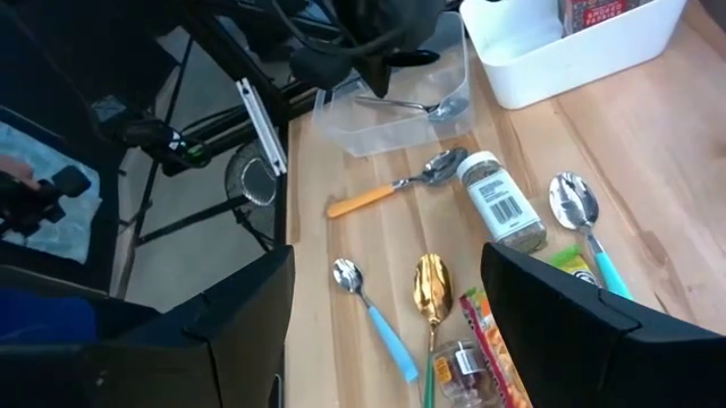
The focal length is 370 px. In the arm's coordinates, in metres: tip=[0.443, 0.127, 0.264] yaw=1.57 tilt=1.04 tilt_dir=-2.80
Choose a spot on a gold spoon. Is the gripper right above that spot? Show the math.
Gold spoon: pixel (431, 282)
Going straight down, the gripper lands at: (535, 379)
Offset right in the image ≈ -0.069 m
Offset up in the image ≈ 0.087 m
Image right, in the arm's axes = (cos(yaw), sin(yaw)) = (cos(1.57), sin(1.57)) = (0.001, 1.000)
Image up, in the arm's axes = (-sin(yaw), cos(yaw)) = (-1.000, 0.001)
Move = offset right × image right + offset up × image up = -0.069 × (0.001, 1.000) + 0.087 × (-1.000, 0.001) = (-0.087, -0.069) m
New position = tip + move = (0.443, 0.127) + (-0.087, -0.069) = (0.356, 0.058) m
Length of the move = √((-0.087)² + (-0.069)²) = 0.111 m
Lined up (within 0.02 m)? 0.111 ≥ 0.02, so no
